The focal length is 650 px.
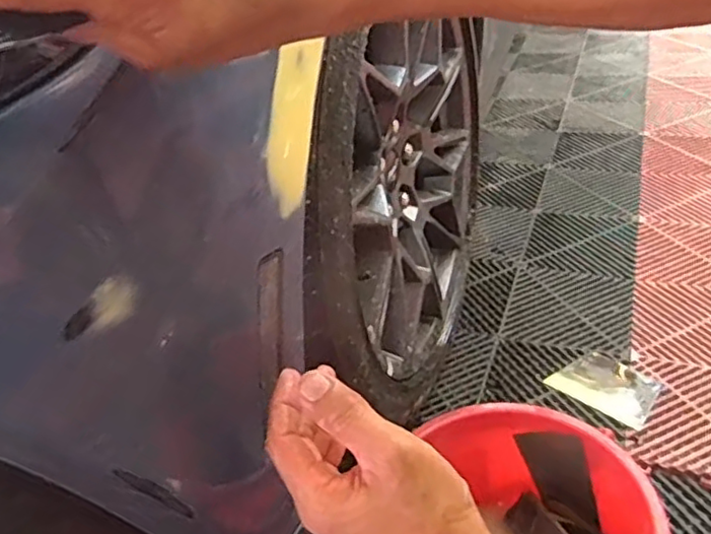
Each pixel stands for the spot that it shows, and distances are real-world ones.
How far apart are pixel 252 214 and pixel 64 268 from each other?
0.416 ft

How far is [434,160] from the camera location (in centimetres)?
92.6

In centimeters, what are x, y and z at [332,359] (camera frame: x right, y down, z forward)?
(-2.1, 8.5, 60.0)

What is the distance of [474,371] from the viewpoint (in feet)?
3.245

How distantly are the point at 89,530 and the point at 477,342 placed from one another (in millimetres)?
746

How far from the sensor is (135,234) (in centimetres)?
34.1

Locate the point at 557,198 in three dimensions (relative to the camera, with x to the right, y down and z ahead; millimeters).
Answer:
(424, -144, 1345)

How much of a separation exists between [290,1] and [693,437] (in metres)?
0.796

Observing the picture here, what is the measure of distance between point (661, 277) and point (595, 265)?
4.41 inches

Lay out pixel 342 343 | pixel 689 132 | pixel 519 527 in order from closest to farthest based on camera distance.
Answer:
pixel 342 343 < pixel 519 527 < pixel 689 132

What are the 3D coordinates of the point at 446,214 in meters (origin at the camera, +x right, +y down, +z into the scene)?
(0.136, -0.078, 0.957)

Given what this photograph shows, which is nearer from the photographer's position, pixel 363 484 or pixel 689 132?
pixel 363 484

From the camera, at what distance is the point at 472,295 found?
3.720ft

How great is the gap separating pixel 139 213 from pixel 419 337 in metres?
0.608

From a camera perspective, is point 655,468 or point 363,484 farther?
point 655,468

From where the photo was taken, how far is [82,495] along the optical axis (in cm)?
36.4

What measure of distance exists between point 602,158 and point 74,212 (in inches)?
53.54

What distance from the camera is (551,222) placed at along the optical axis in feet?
4.213

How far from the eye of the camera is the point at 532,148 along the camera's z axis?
5.230 ft

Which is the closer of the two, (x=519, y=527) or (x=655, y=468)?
(x=519, y=527)

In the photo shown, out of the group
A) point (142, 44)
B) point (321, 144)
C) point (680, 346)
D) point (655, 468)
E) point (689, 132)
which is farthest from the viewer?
point (689, 132)

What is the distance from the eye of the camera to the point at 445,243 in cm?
102.0

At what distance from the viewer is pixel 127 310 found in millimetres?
350
